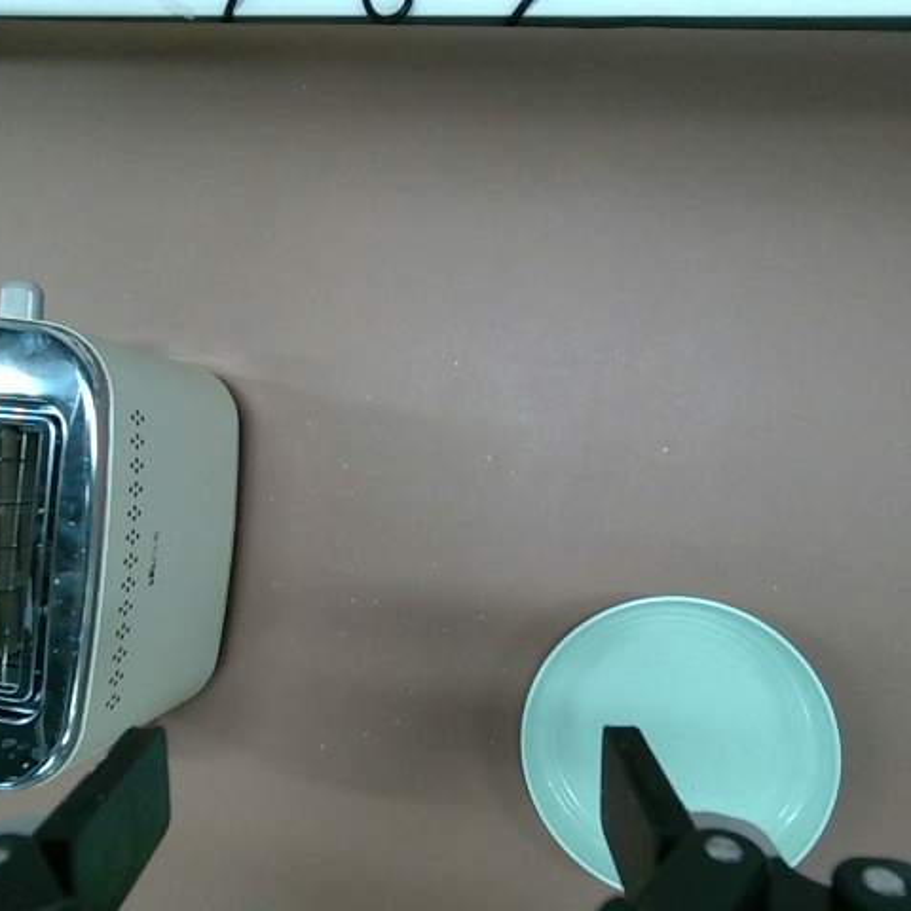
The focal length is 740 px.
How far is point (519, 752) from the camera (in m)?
0.51
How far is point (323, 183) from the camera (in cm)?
54.6
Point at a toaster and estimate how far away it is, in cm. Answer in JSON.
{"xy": [143, 553], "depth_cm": 41.9}
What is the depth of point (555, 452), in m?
0.51
